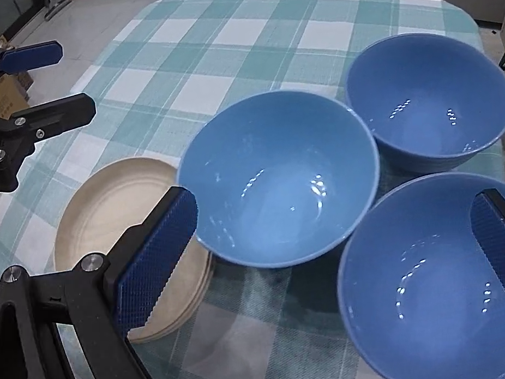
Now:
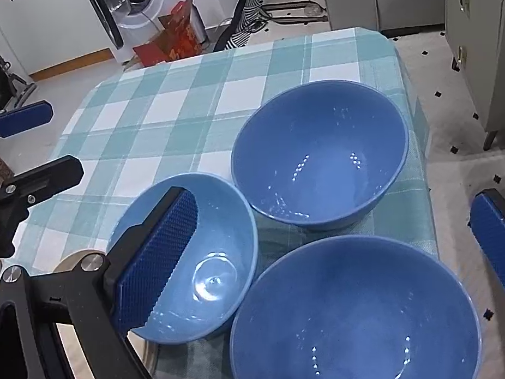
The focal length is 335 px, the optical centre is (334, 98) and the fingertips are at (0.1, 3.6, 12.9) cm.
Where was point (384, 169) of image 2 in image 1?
[484, 130]
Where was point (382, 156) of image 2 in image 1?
[481, 118]
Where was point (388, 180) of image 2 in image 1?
[489, 140]
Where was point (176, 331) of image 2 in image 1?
[238, 251]
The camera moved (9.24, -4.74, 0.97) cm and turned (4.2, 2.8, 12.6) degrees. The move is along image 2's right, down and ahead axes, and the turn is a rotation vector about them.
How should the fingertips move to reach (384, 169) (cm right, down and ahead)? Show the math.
Same point in image 1: (484, 130)
Lens distortion: too large to triangulate
Depth by eye: about 31.1 cm
Right of the camera = (x - centre x) * depth / focal length = (384 - 334) * 31.1 / 335 = 4.6 cm
Down from the camera = (y - centre y) * depth / focal length = (169 - 98) * 31.1 / 335 = 6.6 cm
From the fingertips = (right, down, depth) - fingertips = (4.6, 6.6, 31.1) - (0.1, 3.6, 12.9) = (4.5, 3.0, 18.2) cm
Between the fingers? no
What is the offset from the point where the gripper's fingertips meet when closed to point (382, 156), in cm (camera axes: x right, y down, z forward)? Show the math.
Same point in image 1: (481, 118)
Lens distortion: too large to triangulate
Depth by eye: about 32.2 cm
Right of the camera: about 4.7 cm
Down from the camera: about 5.7 cm
From the fingertips = (right, down, depth) - fingertips = (4.7, 5.7, 32.2) - (0.1, 3.6, 12.9) = (4.6, 2.1, 19.3) cm
Between the fingers? no
